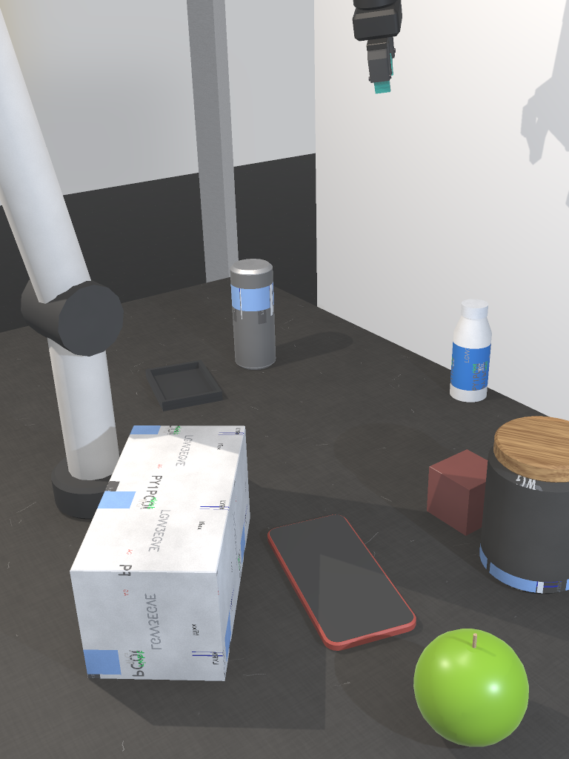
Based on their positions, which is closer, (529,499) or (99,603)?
(99,603)

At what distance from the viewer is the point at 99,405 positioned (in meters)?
0.77

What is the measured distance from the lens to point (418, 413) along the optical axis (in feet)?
3.19

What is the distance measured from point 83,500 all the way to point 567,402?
26.31 inches

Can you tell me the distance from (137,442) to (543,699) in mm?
378

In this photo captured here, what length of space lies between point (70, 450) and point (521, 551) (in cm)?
41.2

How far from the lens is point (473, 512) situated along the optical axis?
757 mm

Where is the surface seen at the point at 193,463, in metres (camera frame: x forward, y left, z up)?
(0.698, 0.075, -0.069)

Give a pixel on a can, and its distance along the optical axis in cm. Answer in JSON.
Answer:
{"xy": [253, 313], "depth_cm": 105.3}

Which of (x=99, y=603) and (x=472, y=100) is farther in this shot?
(x=472, y=100)

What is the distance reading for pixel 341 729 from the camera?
573 mm

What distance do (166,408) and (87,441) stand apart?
0.22 m

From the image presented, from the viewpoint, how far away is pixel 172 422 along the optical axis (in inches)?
38.20

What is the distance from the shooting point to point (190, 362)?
42.77 inches

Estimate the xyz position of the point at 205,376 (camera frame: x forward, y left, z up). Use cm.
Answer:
(106.2, 9.9, 0.4)

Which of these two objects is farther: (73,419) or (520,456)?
(73,419)

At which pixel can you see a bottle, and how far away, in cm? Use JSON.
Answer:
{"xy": [471, 353], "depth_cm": 96.7}

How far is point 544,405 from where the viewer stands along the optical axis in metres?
1.17

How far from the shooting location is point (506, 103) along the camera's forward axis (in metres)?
1.08
